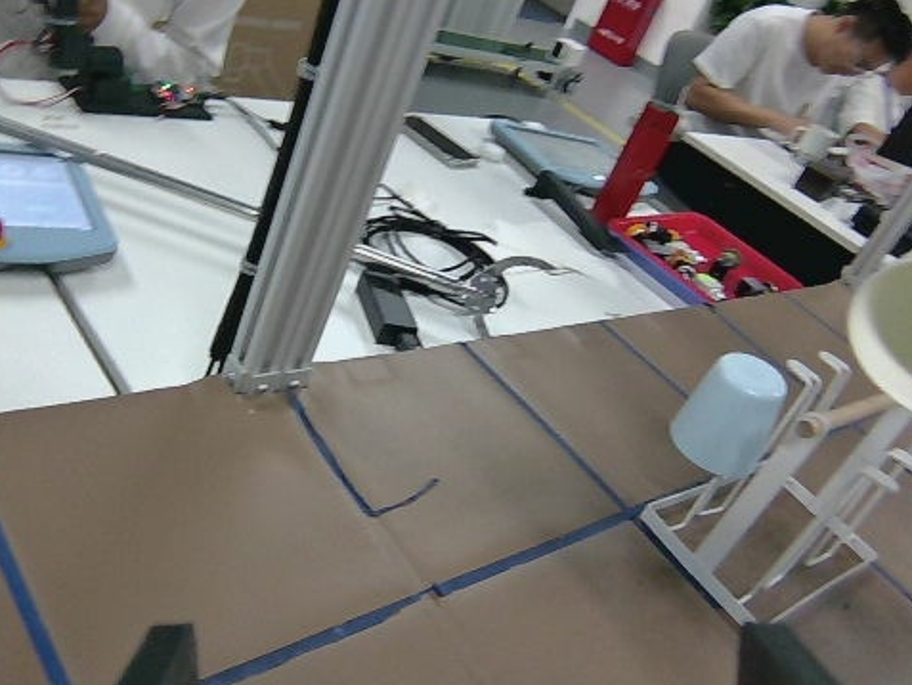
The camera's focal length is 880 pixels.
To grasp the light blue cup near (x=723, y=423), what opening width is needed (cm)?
roughly 6.8 cm
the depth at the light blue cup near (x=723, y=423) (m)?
roughly 0.710 m
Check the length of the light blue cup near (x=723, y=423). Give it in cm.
roughly 10.1 cm
